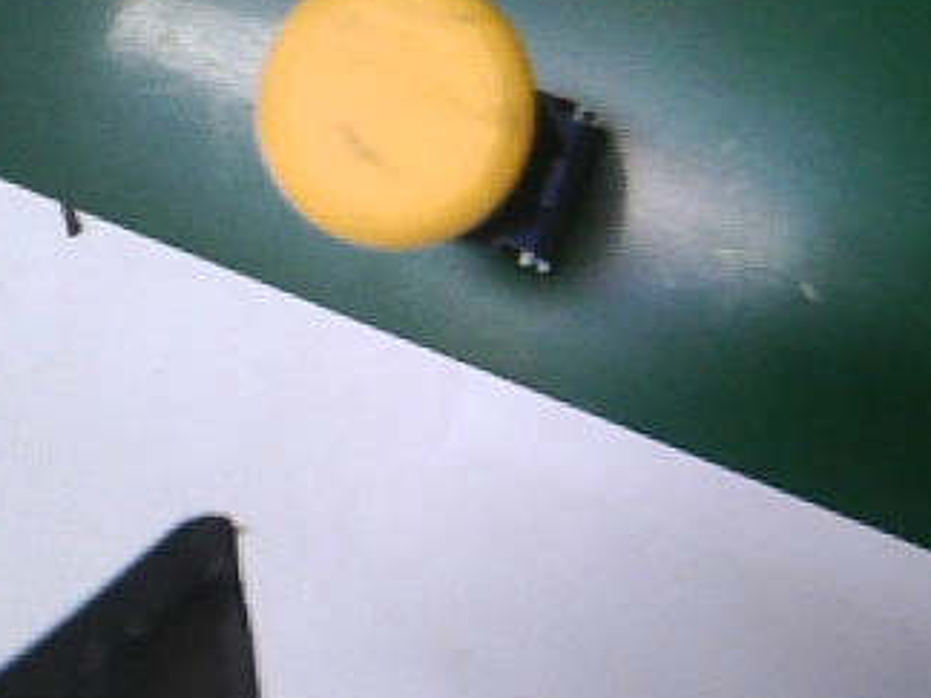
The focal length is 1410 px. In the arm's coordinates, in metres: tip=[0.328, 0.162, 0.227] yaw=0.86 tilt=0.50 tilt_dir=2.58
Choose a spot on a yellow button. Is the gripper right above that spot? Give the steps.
Yellow button: pixel (400, 93)
Spot straight below the gripper: (748, 483)
Offset right in the image ≈ -0.040 m
Offset up in the image ≈ 0.060 m
Image right, in the arm's axes = (cos(yaw), sin(yaw)) = (cos(0.86), sin(0.86)) = (0.652, 0.758)
Image up, in the arm's axes = (-sin(yaw), cos(yaw)) = (-0.758, 0.652)
Move = offset right × image right + offset up × image up = -0.040 × (0.652, 0.758) + 0.060 × (-0.758, 0.652) = (-0.072, 0.009) m
Goal = tip + move = (0.328, 0.162) + (-0.072, 0.009) = (0.256, 0.171) m
Length of the move = √((-0.072)² + 0.009²) = 0.073 m
Lined up (within 0.02 m)? 0.073 ≥ 0.02, so no
